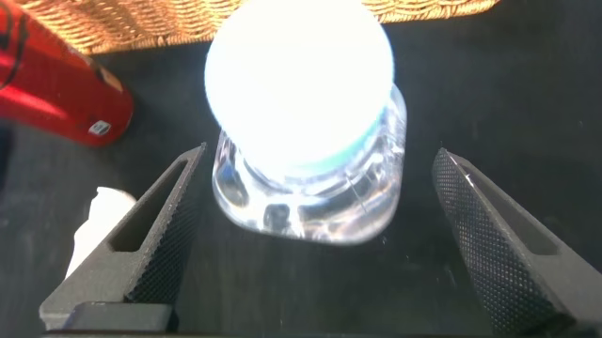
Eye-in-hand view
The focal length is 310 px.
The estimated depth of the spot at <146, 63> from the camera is 0.25m.
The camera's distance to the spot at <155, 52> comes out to 0.25m.
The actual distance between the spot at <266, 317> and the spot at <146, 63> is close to 0.22m.
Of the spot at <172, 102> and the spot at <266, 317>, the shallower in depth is the spot at <266, 317>.
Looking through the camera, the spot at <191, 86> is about 0.24m away.
